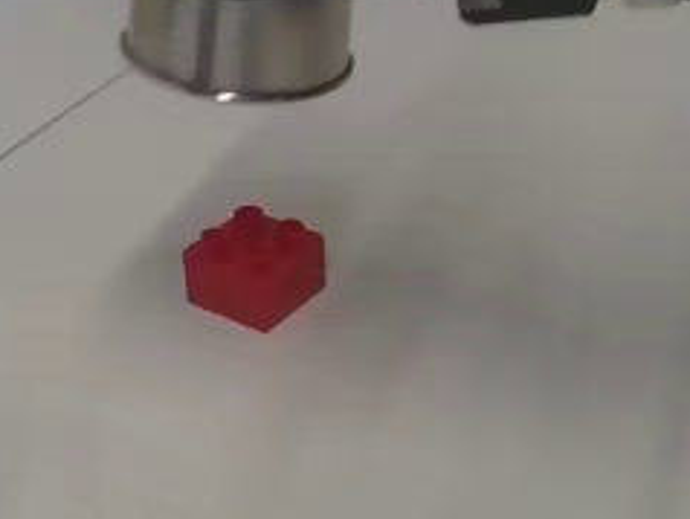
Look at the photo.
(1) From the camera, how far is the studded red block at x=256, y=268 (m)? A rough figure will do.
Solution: Approx. 0.34 m
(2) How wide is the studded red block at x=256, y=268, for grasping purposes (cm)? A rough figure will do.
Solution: Approx. 4 cm
